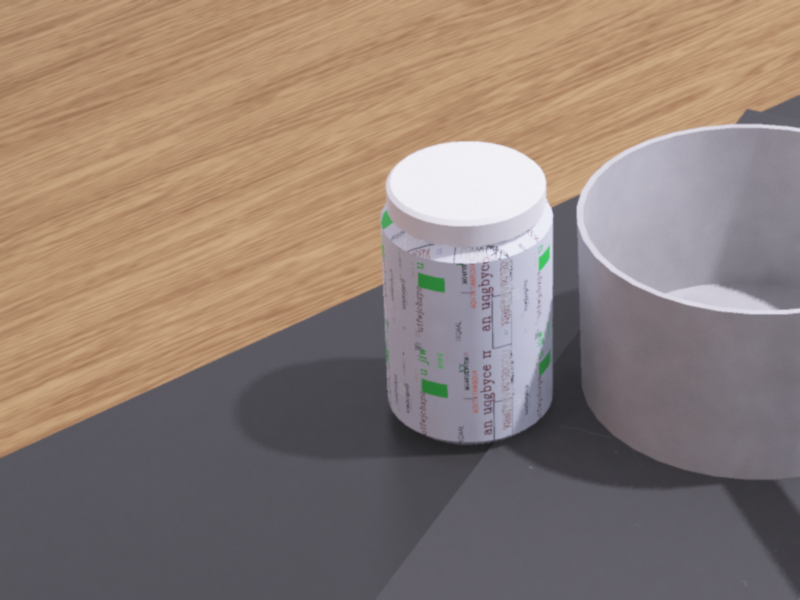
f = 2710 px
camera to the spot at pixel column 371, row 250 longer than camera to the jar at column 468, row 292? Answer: Yes
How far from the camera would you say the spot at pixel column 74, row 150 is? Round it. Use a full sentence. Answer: Seen from the camera, the spot at pixel column 74, row 150 lies at a depth of 3.1 m.
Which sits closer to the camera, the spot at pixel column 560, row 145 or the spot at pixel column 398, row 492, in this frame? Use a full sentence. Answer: Looking at the spot at pixel column 560, row 145 and the spot at pixel column 398, row 492, the camera sits closer to the spot at pixel column 398, row 492.
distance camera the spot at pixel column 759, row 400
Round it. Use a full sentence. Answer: Looking through the camera, the spot at pixel column 759, row 400 is about 1.2 m away.
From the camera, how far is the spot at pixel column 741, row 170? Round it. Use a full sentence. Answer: The distance between the lens and the spot at pixel column 741, row 170 is 1.4 m.
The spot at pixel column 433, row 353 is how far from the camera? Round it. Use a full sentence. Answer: The spot at pixel column 433, row 353 lies at roughly 1.3 m from the camera.
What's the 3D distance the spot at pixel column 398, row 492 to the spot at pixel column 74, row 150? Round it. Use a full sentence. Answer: In the real scene, the spot at pixel column 398, row 492 and the spot at pixel column 74, row 150 are separated by 1.9 m, point to point.
